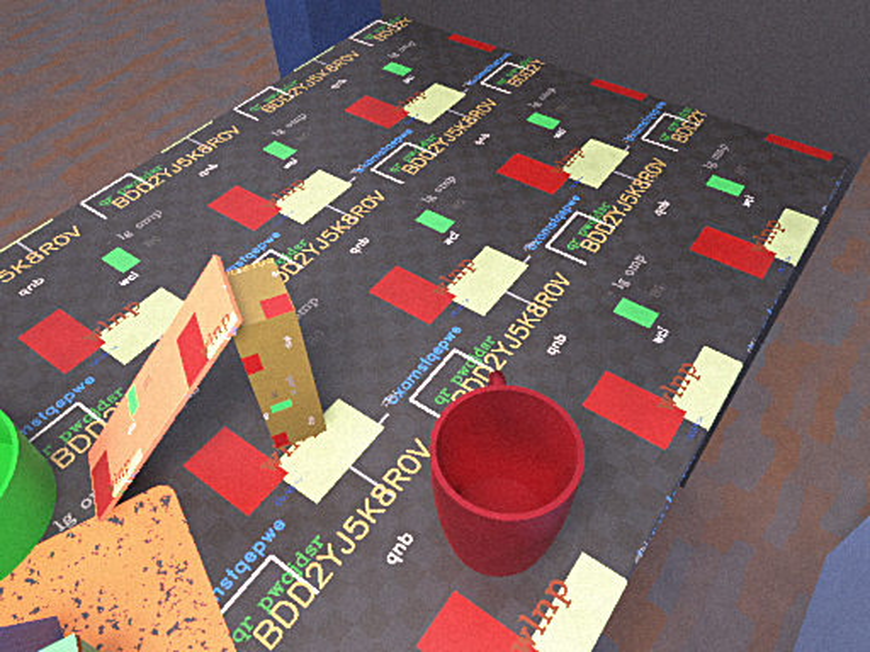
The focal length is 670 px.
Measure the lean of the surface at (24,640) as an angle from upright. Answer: 0°
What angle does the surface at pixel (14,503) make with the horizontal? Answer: 89°
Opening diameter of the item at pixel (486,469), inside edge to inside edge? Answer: 78 mm
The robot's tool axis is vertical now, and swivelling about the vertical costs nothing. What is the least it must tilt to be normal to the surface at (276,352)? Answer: 90°
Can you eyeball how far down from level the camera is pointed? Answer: 49°
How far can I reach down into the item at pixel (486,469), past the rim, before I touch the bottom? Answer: 95 mm
